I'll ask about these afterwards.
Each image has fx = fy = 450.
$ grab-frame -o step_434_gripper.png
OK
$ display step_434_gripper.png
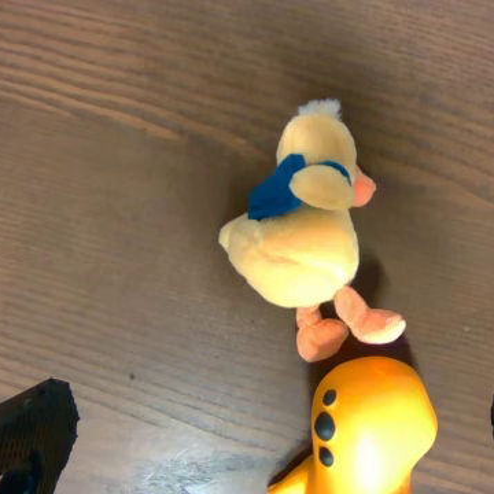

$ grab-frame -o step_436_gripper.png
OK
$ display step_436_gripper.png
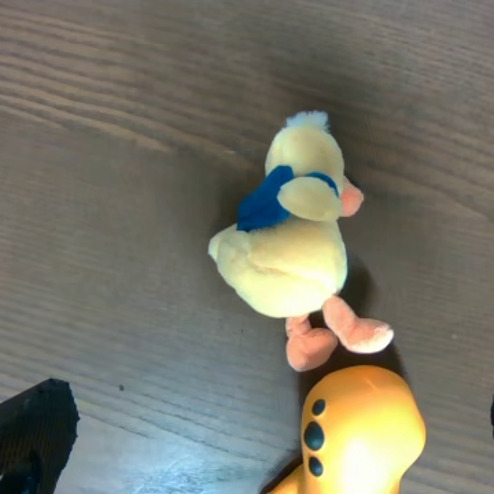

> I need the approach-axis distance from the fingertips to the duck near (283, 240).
13.9cm.
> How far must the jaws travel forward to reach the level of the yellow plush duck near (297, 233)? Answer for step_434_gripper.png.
13.8cm.
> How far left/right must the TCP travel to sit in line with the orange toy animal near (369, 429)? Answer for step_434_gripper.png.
4.5cm to the right.
